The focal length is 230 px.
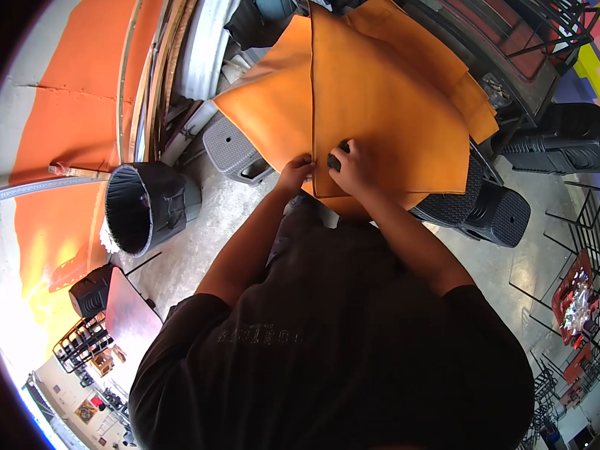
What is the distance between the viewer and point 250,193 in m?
1.61

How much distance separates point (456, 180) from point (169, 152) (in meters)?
1.75

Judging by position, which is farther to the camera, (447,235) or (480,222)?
(447,235)

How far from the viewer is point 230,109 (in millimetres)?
632

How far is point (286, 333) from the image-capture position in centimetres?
20.7

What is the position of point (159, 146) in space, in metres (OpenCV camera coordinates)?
(-1.082, -0.580, 1.443)

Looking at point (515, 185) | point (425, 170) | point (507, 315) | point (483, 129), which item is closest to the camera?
point (425, 170)

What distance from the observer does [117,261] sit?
2.13m

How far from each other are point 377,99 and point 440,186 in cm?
33.2

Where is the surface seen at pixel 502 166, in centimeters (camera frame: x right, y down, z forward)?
(149.4, -44.5, 119.5)

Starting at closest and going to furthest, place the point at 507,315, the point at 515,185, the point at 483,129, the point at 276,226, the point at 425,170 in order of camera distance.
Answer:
the point at 276,226 → the point at 425,170 → the point at 483,129 → the point at 515,185 → the point at 507,315

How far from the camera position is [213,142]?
104.5 centimetres

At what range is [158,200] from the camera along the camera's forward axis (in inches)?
43.34

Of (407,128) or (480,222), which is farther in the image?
(480,222)

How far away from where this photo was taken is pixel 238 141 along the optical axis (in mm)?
1047

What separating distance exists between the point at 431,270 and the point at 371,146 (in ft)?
1.23

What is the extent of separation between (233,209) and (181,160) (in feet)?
1.95

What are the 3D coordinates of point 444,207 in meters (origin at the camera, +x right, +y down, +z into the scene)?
(0.471, -0.058, 0.651)

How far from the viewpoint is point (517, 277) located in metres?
1.32

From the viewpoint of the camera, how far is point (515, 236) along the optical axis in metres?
0.79

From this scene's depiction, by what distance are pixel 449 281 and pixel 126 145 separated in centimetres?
199.9

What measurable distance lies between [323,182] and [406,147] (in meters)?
0.26
